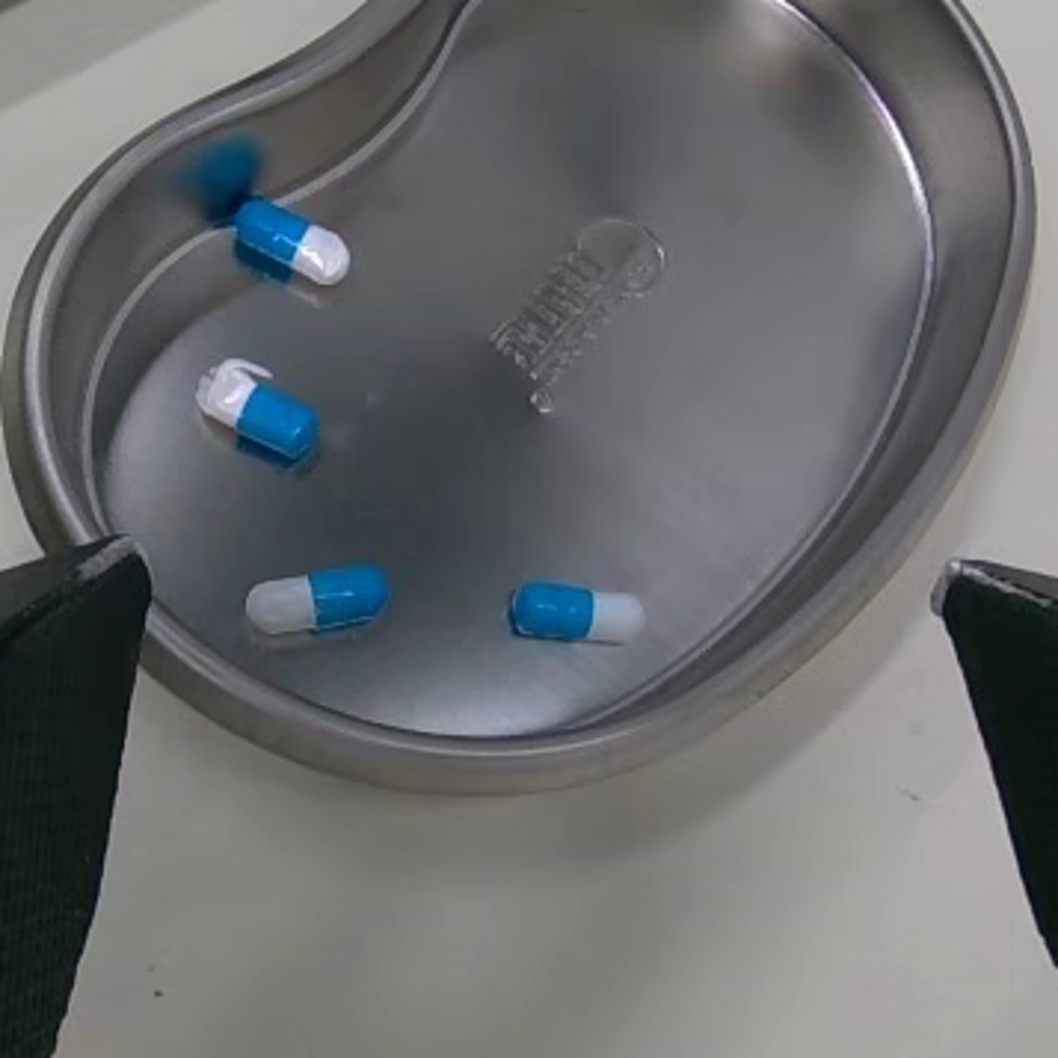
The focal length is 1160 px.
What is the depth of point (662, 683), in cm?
16.5
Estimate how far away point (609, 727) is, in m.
0.143
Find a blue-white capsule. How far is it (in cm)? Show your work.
Position in the image: (327, 600)
Endpoints: (246, 608), (388, 593)
Span in pixels = √((388 - 246)² + (608 - 593)²) = 143 px
Actual span ≈ 1.9 cm
Depth = focal length · actual span / span in pixels = 1160 · 1.9 / 143 = 15.4 cm
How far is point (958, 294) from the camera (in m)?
0.191
